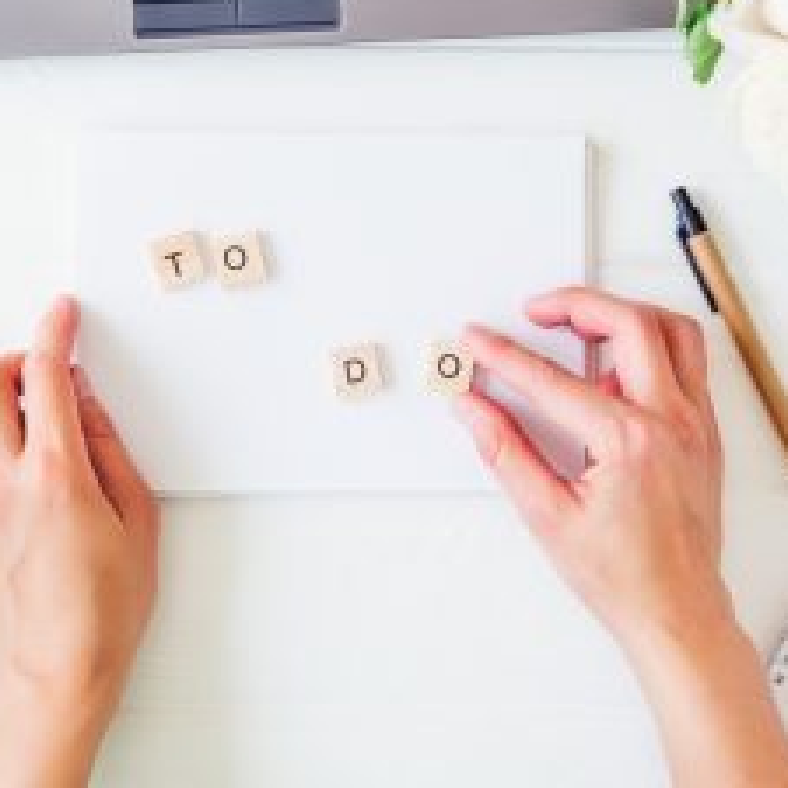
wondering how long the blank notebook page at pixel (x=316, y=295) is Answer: 0.206 metres
